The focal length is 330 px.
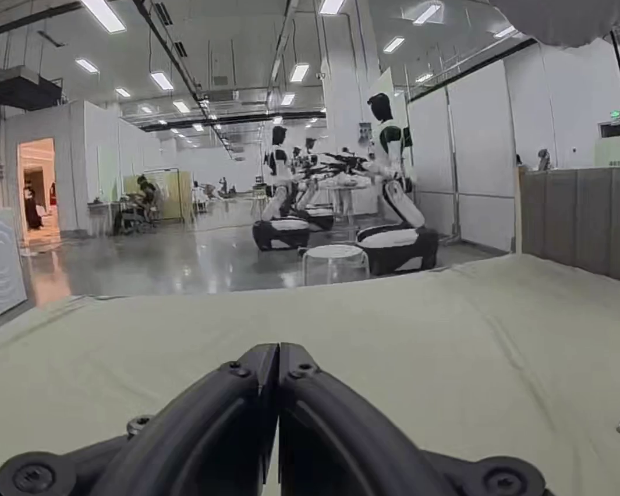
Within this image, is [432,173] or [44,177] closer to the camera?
[432,173]

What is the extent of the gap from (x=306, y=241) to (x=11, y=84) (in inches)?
249.50

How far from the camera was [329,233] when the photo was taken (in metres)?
5.148

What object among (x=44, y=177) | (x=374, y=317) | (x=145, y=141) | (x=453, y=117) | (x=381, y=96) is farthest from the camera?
(x=145, y=141)

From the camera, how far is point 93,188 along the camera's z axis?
625.4cm

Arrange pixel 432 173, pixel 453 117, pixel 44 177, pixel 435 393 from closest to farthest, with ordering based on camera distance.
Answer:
pixel 435 393
pixel 453 117
pixel 432 173
pixel 44 177

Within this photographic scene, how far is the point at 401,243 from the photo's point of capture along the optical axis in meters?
2.678

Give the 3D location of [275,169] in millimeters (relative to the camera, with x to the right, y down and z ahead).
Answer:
(-424, -966, 3959)

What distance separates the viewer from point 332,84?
235.37 inches

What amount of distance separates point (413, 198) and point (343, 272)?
10.706 ft

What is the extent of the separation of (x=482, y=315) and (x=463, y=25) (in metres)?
9.669

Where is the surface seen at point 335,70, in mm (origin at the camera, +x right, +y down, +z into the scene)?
(572, -3486, 5915)

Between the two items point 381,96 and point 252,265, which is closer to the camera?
point 381,96

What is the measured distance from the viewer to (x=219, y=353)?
2.307 feet

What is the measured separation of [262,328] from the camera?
841mm

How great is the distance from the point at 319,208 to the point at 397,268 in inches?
122.28

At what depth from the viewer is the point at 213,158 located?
25.356 ft

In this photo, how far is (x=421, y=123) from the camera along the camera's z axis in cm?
397.0

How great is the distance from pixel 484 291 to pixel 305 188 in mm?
4576

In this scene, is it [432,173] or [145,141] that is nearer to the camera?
[432,173]

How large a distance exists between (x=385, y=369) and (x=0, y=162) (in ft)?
28.620

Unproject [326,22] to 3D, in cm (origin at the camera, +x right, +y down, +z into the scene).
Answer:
(43.2, -453.7, 565.6)

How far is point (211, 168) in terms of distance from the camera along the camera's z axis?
7.742 m
